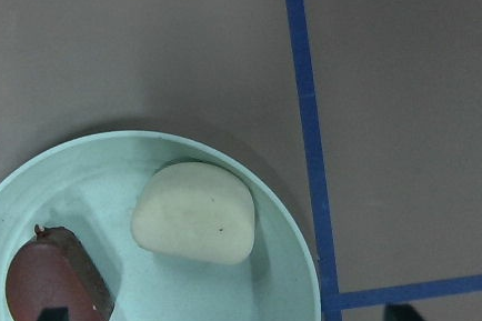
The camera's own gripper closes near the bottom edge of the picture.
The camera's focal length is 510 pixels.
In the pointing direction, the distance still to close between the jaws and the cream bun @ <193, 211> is 9.2 centimeters.
